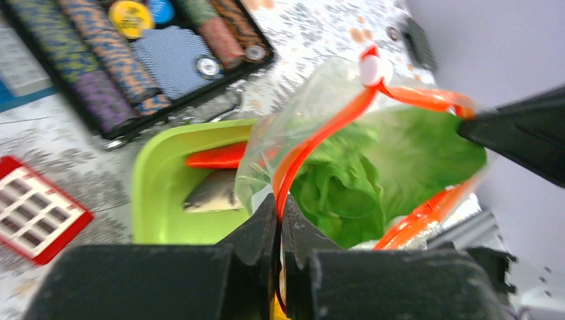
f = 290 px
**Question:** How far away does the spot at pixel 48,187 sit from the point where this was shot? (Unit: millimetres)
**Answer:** ~287 mm

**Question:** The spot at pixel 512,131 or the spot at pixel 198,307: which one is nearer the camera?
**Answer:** The spot at pixel 198,307

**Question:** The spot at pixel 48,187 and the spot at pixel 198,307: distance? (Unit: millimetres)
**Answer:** ~345 mm

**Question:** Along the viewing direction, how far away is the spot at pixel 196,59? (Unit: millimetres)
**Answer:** ~408 mm

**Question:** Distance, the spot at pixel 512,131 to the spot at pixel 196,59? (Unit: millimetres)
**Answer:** ~376 mm

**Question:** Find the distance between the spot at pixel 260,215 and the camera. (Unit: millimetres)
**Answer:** ~107 mm

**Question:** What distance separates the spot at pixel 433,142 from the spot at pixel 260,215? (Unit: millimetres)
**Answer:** ~171 mm

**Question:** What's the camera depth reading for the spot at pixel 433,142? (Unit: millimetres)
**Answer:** ~220 mm

